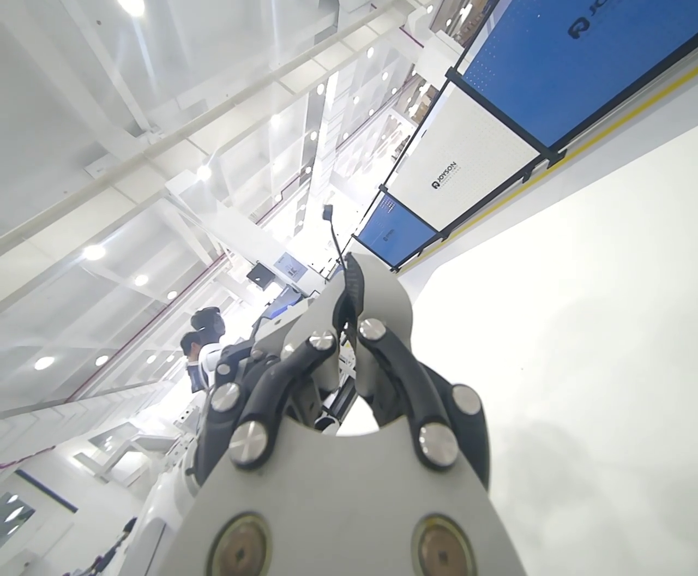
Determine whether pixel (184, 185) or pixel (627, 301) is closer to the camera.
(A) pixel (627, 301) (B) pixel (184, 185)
(A) pixel (627, 301)
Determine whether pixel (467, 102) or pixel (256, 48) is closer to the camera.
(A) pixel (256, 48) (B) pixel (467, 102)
(B) pixel (467, 102)
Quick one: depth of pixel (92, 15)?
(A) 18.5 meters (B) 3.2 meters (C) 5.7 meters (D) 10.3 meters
(B) 3.2 meters
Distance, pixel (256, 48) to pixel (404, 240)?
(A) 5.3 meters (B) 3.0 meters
(A) 5.3 meters
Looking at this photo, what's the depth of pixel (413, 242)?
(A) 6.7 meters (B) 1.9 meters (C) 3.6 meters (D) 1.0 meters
(C) 3.6 meters
